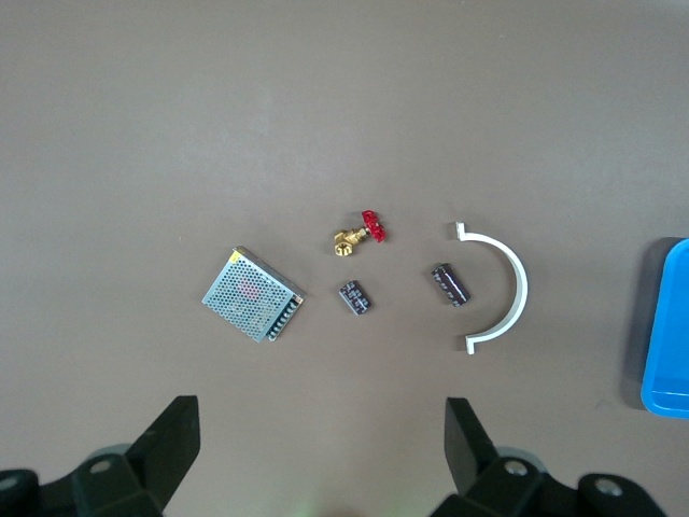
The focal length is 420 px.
<question>Find the distance between point [427, 315] and the camera. Answer in a sentence.</question>
<answer>It's about 64.7 cm away.</answer>
<question>Work out how far point [454, 431] is from point [212, 368]. Tell me briefly.</question>
<answer>~62.3 cm</answer>
<question>Give me the range from the camera to point [538, 395]. Tell me briefly.</question>
<answer>65.1 cm or so.</answer>
<question>Looking at this photo, what's the depth of point [180, 269]? Answer in a sentence.</question>
<answer>It's 67.1 cm away.</answer>
